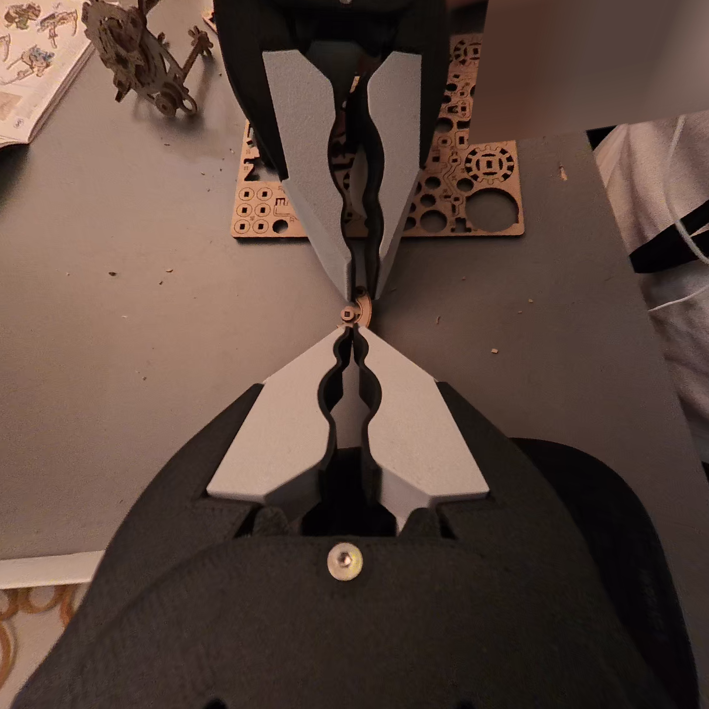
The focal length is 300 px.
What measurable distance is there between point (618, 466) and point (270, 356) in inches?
7.45

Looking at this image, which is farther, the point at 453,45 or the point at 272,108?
the point at 453,45

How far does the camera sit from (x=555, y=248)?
17.6cm

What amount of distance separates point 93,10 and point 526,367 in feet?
1.09

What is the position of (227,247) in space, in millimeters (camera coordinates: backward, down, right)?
(-194, -70, -83)

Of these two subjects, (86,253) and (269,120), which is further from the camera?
(86,253)

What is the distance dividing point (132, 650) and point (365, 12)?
0.19 metres

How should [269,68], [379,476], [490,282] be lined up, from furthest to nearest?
[490,282], [269,68], [379,476]

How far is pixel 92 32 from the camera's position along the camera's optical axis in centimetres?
18.9

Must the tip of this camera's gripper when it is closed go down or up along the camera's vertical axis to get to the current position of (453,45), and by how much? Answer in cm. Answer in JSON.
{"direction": "up", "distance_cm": 20.9}

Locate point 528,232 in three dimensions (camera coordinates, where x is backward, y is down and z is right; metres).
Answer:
(-0.181, -0.074, 0.106)

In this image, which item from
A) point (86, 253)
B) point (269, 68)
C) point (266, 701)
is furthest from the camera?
point (86, 253)

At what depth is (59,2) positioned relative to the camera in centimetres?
26.7

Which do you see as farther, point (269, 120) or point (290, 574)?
point (269, 120)

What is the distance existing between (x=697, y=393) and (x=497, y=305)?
0.427ft

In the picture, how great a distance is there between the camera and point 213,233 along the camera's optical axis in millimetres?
197

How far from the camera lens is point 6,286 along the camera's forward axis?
19.9 cm

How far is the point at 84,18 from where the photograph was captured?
7.23 inches

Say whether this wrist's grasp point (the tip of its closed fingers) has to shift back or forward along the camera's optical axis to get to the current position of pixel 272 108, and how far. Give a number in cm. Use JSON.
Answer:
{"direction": "back", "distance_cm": 3.7}

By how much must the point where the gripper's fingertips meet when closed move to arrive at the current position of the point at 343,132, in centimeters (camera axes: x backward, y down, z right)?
(-5.1, -13.7, -0.7)

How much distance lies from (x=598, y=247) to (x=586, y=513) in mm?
146

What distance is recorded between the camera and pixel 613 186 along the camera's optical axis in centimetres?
20.8

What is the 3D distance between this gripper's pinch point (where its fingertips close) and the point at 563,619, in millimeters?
125

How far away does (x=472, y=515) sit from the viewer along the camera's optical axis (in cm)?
6.0

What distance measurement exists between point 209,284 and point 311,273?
0.07 metres

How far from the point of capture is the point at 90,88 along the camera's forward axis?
0.24 meters

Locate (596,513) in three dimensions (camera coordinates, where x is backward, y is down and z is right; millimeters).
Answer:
(-127, 68, 103)
